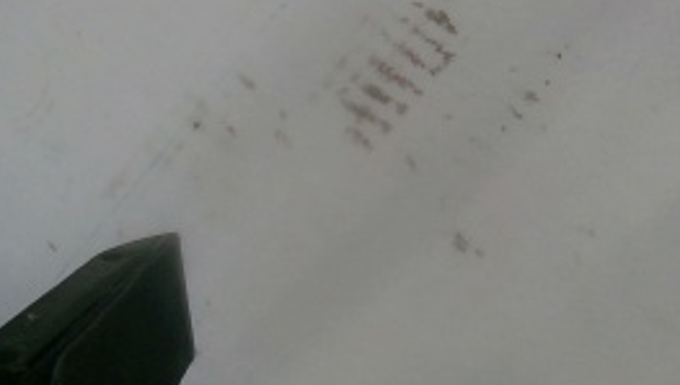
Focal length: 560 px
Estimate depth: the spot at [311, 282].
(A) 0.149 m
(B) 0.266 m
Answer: B
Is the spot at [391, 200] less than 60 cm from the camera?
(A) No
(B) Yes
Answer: B
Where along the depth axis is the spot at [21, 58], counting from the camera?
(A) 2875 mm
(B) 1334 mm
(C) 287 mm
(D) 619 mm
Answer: C
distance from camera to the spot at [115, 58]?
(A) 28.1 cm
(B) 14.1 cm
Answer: A
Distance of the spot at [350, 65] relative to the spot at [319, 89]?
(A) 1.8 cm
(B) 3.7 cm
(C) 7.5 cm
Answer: A
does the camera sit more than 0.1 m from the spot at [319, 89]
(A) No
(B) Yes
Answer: B
